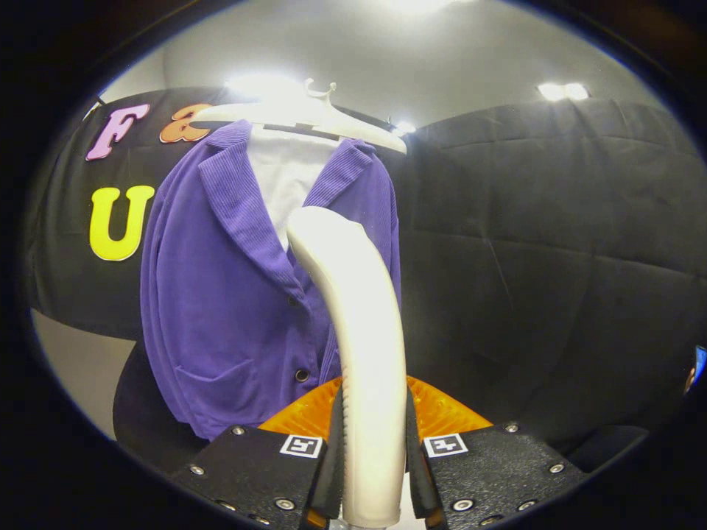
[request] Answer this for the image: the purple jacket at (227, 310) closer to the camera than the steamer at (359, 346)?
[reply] no
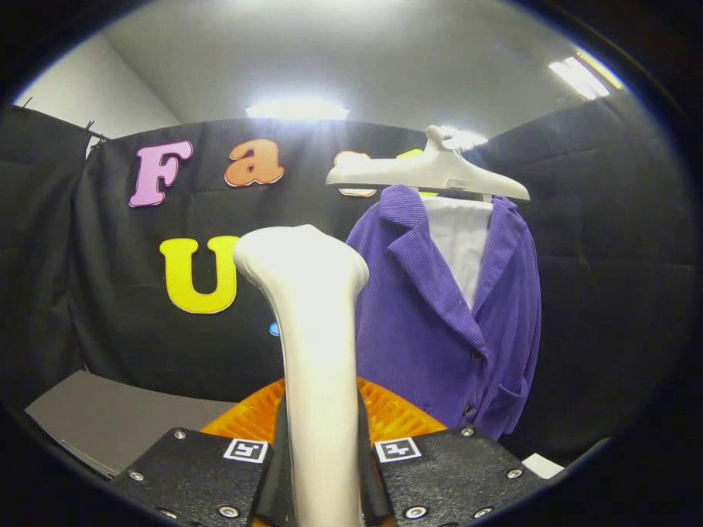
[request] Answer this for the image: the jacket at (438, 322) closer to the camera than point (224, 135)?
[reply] yes
